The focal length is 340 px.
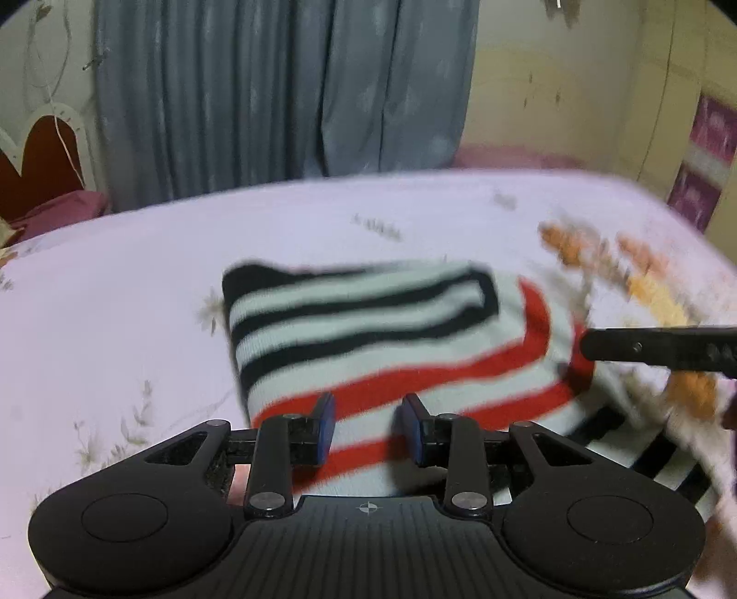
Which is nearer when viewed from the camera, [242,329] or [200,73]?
[242,329]

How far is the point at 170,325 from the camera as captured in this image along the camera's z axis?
0.773 ft

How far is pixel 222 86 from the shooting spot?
1.061 metres

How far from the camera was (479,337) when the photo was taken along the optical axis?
0.691ft

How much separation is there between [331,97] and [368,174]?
385 millimetres

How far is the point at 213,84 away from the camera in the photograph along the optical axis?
3.402ft

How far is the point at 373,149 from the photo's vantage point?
138.9cm

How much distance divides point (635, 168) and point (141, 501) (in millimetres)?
2959

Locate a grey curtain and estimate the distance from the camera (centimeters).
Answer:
(286, 92), 118.8 centimeters

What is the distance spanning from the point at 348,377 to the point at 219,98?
54.81 inches

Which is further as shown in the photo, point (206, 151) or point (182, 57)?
point (206, 151)

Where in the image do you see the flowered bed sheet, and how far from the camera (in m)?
(115,300), 0.250 m

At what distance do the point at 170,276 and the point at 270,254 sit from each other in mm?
98

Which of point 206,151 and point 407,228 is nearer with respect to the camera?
point 407,228

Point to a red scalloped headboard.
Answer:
(37, 157)

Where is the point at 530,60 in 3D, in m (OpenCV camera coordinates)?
(0.880, -1.362, 1.342)

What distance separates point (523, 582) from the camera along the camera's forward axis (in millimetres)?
42

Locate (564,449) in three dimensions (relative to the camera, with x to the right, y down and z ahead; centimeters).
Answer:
(5.1, 3.6, 7.4)

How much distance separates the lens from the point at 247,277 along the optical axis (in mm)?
241

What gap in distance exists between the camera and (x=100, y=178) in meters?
1.048
